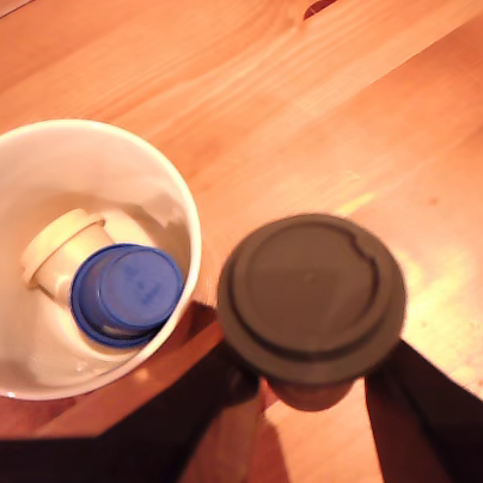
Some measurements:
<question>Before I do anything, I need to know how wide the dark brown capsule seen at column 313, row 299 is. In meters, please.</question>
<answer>About 0.031m.</answer>
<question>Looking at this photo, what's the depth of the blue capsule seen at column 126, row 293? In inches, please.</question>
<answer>About 6.0in.</answer>
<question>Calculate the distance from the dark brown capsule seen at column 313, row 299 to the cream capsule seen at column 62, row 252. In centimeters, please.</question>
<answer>About 13.5cm.</answer>
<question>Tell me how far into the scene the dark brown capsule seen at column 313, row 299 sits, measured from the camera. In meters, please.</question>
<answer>About 0.086m.</answer>
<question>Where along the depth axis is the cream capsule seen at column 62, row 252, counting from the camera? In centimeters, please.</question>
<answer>About 19.1cm.</answer>
